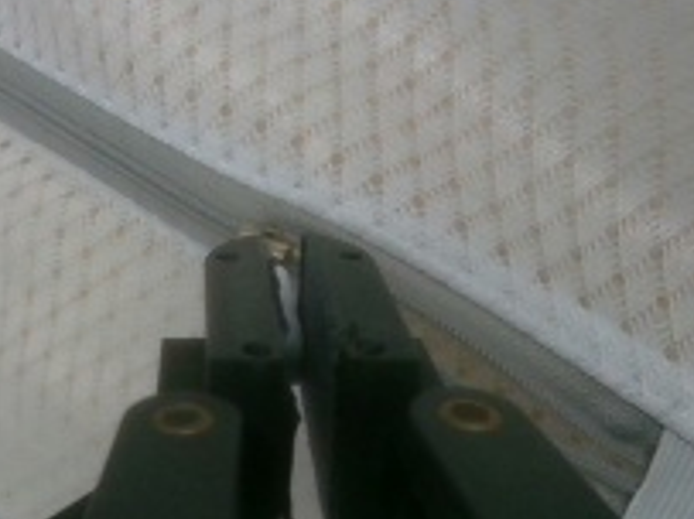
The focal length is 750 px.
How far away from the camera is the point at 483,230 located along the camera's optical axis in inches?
5.08

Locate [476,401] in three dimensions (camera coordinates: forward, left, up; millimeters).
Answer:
(75, -12, -14)

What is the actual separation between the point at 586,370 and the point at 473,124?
4.5 cm

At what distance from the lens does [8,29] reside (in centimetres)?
17.2

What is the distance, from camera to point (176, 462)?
0.063 meters

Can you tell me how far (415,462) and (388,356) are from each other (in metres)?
0.011

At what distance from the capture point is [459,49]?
0.455ft

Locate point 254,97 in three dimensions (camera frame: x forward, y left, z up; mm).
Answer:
(152, 19, 34)

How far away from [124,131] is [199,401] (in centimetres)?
10.6

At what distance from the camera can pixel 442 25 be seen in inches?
5.52

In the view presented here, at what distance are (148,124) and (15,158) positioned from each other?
3.4 cm

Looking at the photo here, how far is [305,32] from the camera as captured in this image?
0.504 ft

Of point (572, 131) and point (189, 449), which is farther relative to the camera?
point (572, 131)

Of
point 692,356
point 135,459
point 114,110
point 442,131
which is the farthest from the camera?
point 114,110

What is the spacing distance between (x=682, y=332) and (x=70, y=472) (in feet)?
0.382

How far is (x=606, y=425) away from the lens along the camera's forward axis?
0.117m

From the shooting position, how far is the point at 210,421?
0.069m

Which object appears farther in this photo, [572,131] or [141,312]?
[141,312]

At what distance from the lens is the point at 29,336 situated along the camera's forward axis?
0.512 ft

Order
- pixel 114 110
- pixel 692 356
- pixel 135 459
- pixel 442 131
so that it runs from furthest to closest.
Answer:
pixel 114 110, pixel 442 131, pixel 692 356, pixel 135 459

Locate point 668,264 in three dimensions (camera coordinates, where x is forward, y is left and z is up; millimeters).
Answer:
(117, -46, -1)

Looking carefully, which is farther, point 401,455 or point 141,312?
point 141,312

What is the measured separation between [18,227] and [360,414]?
11.4cm
